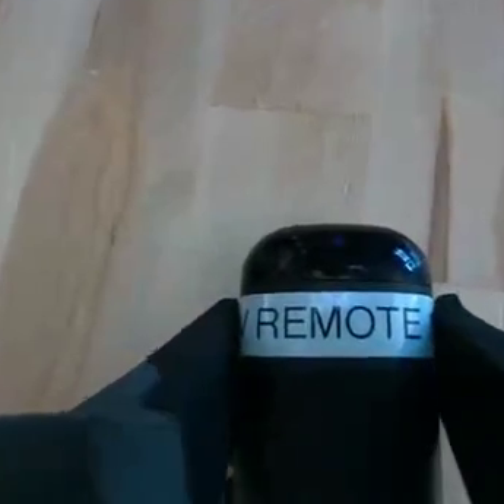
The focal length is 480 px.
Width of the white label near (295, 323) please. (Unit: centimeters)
1.1 cm
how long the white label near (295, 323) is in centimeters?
3.5 cm
